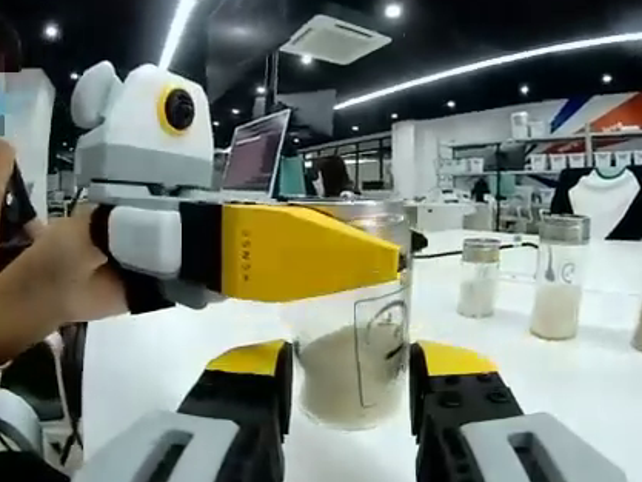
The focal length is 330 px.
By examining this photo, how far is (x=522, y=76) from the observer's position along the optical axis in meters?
3.870

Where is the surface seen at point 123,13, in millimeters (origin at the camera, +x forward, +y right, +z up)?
(2349, -2213, 2302)

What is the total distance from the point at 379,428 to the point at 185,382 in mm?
148

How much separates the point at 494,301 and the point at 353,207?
32.3 centimetres

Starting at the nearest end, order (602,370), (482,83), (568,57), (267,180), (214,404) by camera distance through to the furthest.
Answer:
(214,404), (602,370), (267,180), (568,57), (482,83)

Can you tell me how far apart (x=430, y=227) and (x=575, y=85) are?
3.606m

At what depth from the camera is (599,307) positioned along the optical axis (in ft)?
0.959

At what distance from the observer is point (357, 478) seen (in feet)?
0.445

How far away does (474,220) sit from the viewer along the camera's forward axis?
12.258 ft

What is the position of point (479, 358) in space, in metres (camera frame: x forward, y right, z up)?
(0.091, 0.049, -0.039)

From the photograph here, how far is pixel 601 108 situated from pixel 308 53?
14.304 feet

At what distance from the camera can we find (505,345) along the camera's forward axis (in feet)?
0.857

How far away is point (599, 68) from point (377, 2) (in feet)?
11.677

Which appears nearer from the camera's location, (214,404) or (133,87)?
(214,404)

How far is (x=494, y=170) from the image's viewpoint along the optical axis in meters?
3.439

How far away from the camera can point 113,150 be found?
0.124 meters

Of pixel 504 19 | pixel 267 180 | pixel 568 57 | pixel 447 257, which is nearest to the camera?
pixel 447 257

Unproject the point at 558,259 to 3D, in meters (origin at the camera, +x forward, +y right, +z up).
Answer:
(0.241, 0.216, -0.024)

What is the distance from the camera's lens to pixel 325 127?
2.009 metres

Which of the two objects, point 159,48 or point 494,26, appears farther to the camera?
point 159,48

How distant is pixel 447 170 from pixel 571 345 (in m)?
5.396

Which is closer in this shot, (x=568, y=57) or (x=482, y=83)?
(x=568, y=57)

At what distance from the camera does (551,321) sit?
0.249 m
